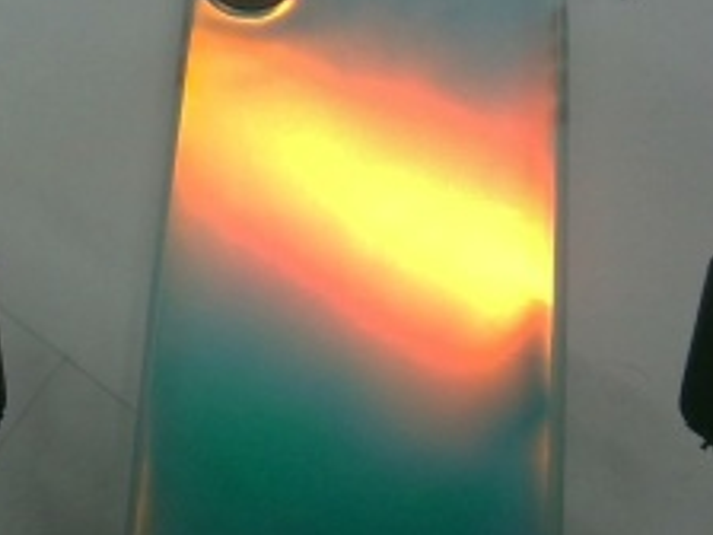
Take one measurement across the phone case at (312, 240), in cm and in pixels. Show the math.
Actual size ≈ 7.7 cm
Opposite edges: (162, 240), (557, 242)
Size in pixels = sqrt((557 - 162)^2 + (242 - 240)^2) = 395 px
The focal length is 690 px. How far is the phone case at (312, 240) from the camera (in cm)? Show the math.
Depth = focal length * actual size / size in pixels = 690 * 7.7 / 395 = 13.5 cm
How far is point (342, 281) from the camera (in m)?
0.133
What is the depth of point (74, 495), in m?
0.130
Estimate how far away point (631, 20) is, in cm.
14.1
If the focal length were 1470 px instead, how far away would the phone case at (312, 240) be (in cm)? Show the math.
Depth = focal length * actual size / size in pixels = 1470 * 7.7 / 395 = 28.7 cm
